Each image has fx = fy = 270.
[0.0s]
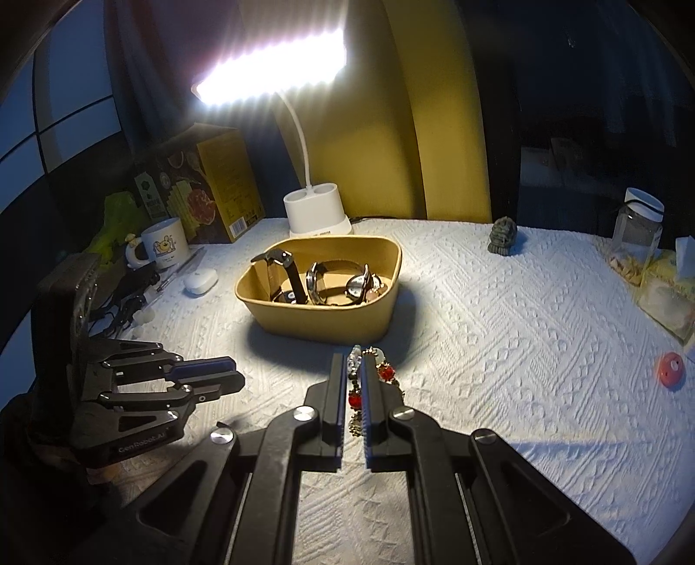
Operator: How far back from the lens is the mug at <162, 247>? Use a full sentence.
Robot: The mug at <162, 247> lies at roughly 427 mm from the camera.
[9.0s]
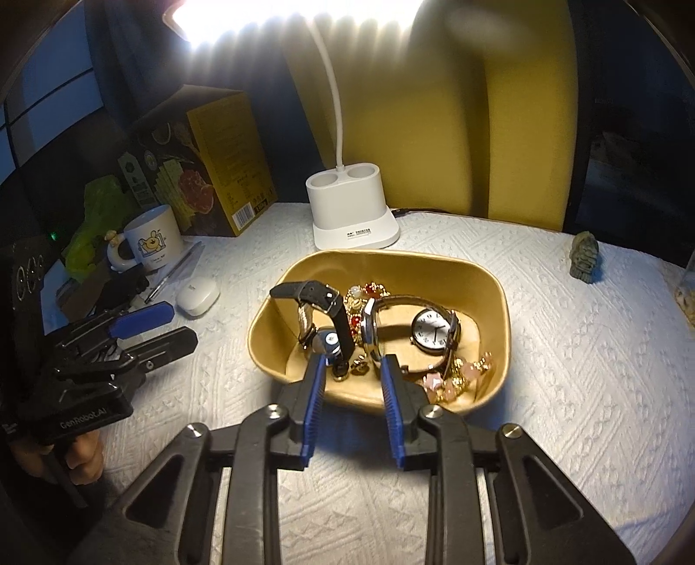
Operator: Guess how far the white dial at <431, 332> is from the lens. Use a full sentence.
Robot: The scene depth at the white dial at <431, 332> is 197 mm.
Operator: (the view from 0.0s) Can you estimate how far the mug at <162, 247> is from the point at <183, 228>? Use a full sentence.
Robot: distance from the point at <183, 228> to the mug at <162, 247> is roughly 98 mm
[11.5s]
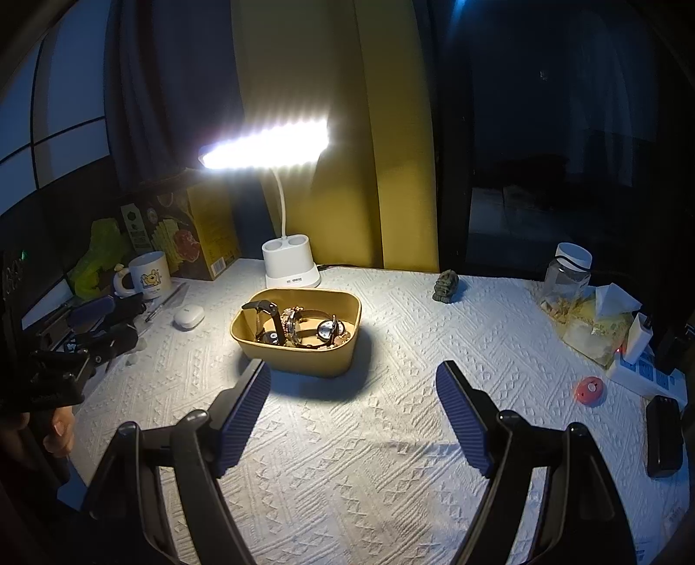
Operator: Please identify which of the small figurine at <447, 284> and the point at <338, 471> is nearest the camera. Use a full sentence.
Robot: Of the small figurine at <447, 284> and the point at <338, 471>, the lower depth value goes to the point at <338, 471>.
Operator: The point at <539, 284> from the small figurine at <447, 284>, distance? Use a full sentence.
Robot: As the crow flies, the point at <539, 284> to the small figurine at <447, 284> is 208 mm.
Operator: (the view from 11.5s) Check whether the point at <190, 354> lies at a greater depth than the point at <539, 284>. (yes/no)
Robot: no
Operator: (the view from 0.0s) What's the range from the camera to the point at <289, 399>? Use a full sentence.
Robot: Measured from the camera, the point at <289, 399> is 211 mm away.
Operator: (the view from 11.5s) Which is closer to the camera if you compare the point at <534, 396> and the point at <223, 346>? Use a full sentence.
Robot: Between the point at <534, 396> and the point at <223, 346>, the lens is nearest to the point at <534, 396>.
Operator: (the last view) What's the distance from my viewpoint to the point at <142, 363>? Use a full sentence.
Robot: The scene depth at the point at <142, 363> is 328 mm.
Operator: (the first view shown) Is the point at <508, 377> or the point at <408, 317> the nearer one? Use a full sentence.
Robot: Between the point at <508, 377> and the point at <408, 317>, the one closer to the camera is the point at <508, 377>.
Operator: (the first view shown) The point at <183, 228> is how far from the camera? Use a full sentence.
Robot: The depth of the point at <183, 228> is 506 mm.
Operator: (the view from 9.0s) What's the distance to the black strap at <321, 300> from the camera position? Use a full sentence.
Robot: In camera coordinates, the black strap at <321, 300> has a depth of 158 mm.
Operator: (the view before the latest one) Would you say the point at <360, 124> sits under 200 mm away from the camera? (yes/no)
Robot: no
